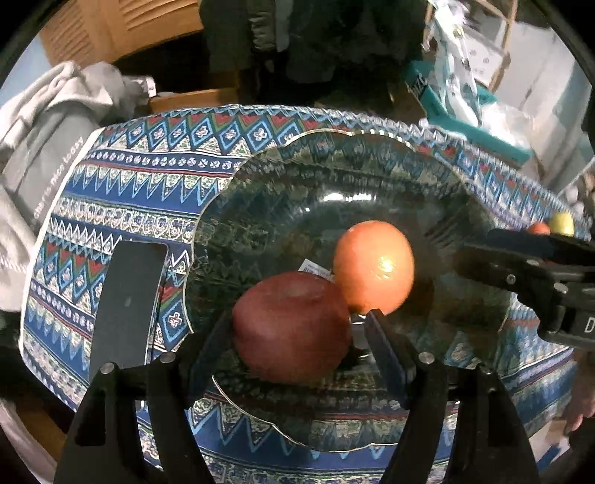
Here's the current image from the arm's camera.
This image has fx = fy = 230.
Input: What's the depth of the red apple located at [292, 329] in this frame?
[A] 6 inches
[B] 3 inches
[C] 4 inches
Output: C
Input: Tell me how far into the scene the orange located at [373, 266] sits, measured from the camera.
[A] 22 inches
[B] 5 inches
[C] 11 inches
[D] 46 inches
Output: B
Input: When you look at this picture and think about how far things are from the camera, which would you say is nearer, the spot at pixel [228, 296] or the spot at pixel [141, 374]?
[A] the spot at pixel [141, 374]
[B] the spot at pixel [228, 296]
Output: A
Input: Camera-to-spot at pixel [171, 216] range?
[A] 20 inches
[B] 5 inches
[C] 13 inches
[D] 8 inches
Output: D
